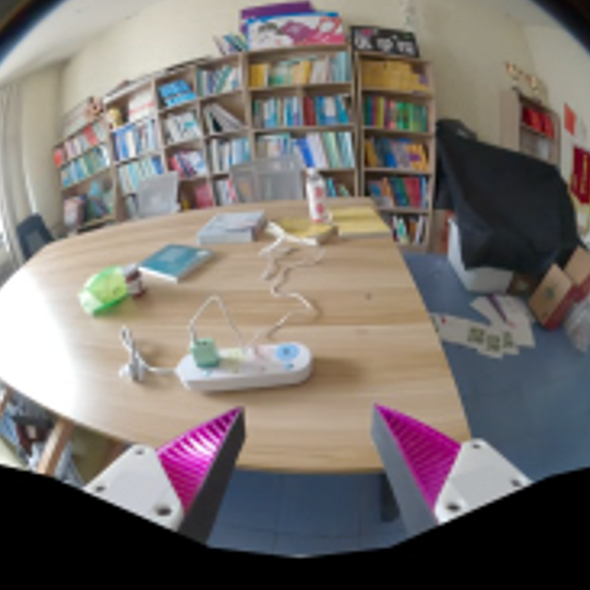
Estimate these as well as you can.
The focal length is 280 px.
Q: I'm trying to figure out if the point at <382, 253> or the point at <365, 140> is closer to the camera. Which?
A: the point at <382, 253>
Q: The point at <236, 108> is how far from the point at <382, 253>?
A: about 1.95 m
Q: Depth reading at the point at <291, 378>?
A: about 0.44 m
Q: Please report the distance between the lens and the point at <440, 253>.
A: about 2.30 m
Q: Please report the distance between the lens and the point at <311, 95>.
A: about 1.83 m
